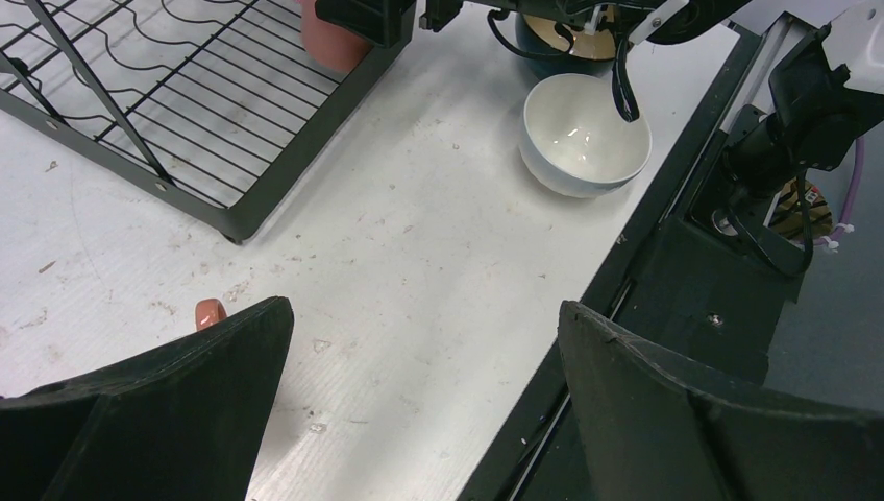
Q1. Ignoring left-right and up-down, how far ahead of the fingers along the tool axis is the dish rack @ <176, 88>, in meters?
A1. about 0.303 m

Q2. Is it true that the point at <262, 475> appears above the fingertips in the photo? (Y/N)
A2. N

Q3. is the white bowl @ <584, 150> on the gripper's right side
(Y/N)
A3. Y

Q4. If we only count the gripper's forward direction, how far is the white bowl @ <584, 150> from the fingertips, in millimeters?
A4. about 275 mm

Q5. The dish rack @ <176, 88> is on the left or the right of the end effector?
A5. left

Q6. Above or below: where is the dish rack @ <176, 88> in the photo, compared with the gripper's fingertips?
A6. above

